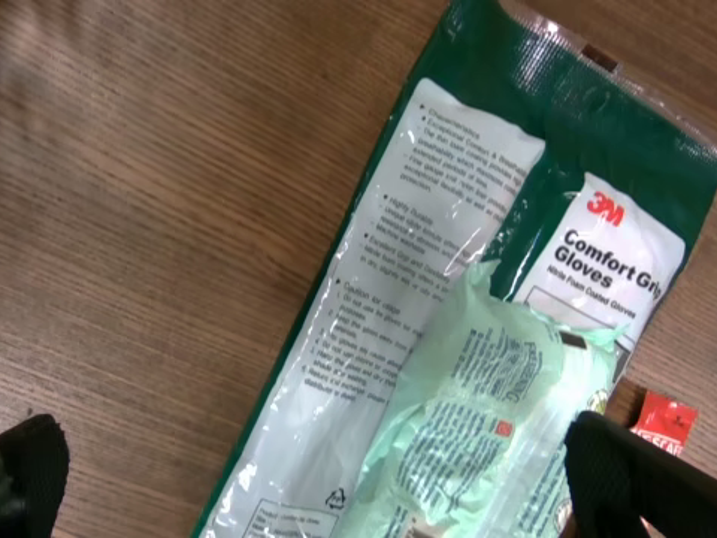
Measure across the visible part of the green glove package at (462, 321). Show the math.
True span ≈ 10.6 cm
Opposite edges: (327, 257), (605, 389)
Span in pixels = √((605 - 327)² + (389 - 257)²) = 308 px
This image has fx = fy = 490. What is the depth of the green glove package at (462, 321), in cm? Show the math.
Depth = focal length × true span / span in pixels = 490 × 10.6 / 308 = 16.9 cm
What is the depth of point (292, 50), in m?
0.172
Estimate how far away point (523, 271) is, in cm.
18.0
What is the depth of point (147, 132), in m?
0.169
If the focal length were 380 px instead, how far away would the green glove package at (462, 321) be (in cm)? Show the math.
Depth = focal length × true span / span in pixels = 380 × 10.6 / 308 = 13.1 cm
